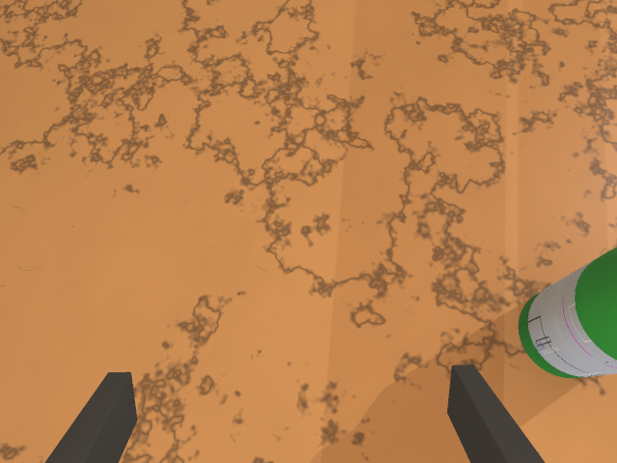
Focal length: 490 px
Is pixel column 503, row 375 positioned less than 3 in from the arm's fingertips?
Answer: no
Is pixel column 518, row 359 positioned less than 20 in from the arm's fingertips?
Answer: yes
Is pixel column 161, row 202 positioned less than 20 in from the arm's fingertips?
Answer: yes
